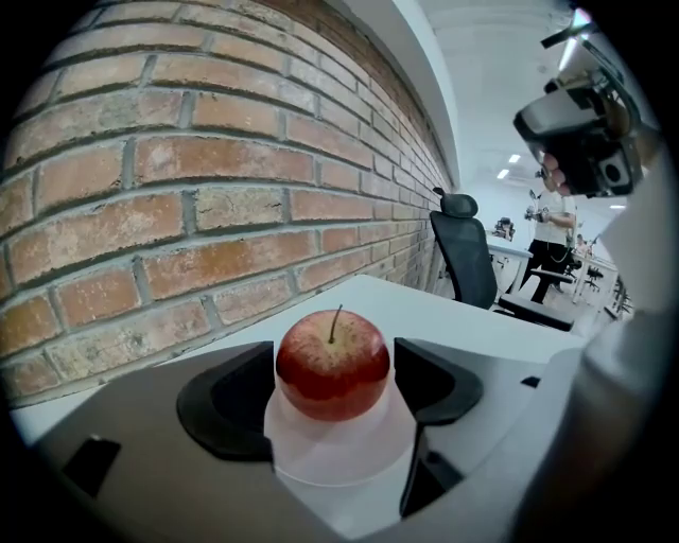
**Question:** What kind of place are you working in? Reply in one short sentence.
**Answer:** I'm indoors in a bright room that looks like an office or lab.

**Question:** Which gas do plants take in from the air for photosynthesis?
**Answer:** Carbon dioxide

**Question:** How far does the camera sit from the spot at pixel 414,202? Reply in plain English.
**Answer:** In this image, the depth of the spot at pixel 414,202 is roughly 59.0 cm.

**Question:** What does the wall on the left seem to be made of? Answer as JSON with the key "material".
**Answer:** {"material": "brick"}

**Question:** What is the direct line distance between the red apple at 331,365 and the spot at pixel 436,163? Reply in plain English.
**Answer:** The estimated distance from the spot at pixel 436,163 to the red apple at 331,365 is 129.8 cm.

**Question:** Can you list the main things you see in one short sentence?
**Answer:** I see an apple with a stem, a white table, a wall, a black office chair and a person in the background.

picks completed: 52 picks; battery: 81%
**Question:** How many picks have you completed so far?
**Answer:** 52 picks

**Question:** From this vantage point, how far off is the red apple at 331,365? Reply in plain English.
**Answer:** Judging by eye, the red apple at 331,365 is 6.6 cm from the camera.

**Question:** Please compute the straight-line distance between the spot at pixel 317,199 and the spot at pixel 327,179. Reply in plain English.
**Answer:** The 3D distance between the spot at pixel 317,199 and the spot at pixel 327,179 comes to 4.1 cm.

